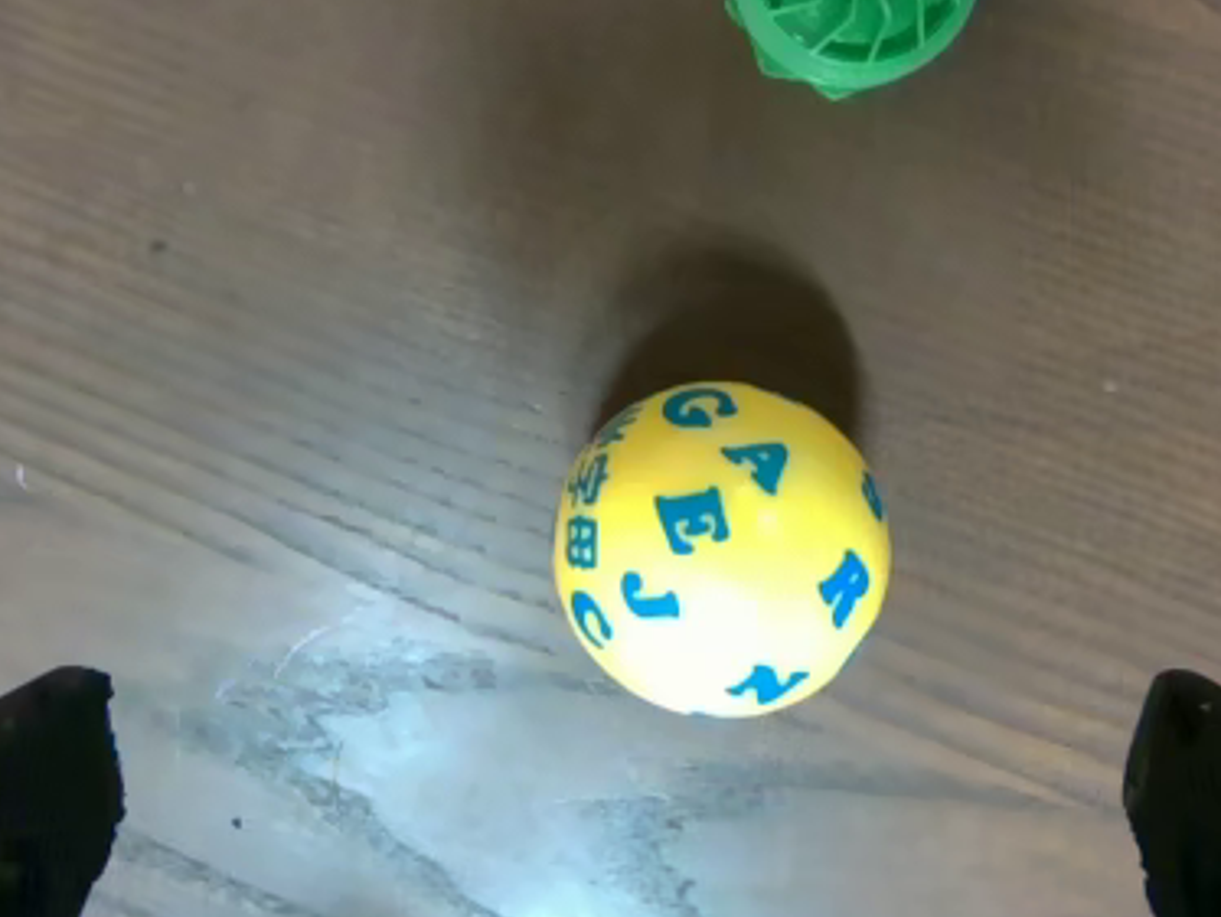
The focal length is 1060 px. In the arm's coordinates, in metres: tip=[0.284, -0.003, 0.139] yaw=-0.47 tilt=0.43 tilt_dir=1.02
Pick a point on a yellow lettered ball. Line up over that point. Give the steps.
Yellow lettered ball: at (723, 549)
Spot straight below the gripper: (582, 524)
Error right in the image ~ 0.025 m
Error up in the image ~ -0.002 m
Image right, in the arm's axes = (cos(yaw), sin(yaw)) = (cos(-0.47), sin(-0.47)) = (0.892, -0.453)
Image up, in the arm's axes = (-sin(yaw), cos(yaw)) = (0.453, 0.892)
Move = error right * image right + error up * image up = 0.025 * (0.892, -0.453) + (-0.002) * (0.453, 0.892) = (0.021, -0.013) m
Target = tip + move = (0.284, -0.003) + (0.021, -0.013) = (0.305, -0.016) m
Distance to move = sqrt(0.021**2 + (-0.013)**2) = 0.025 m
Lined up already (within 0.02 m)? 0.025 >= 0.02, so no
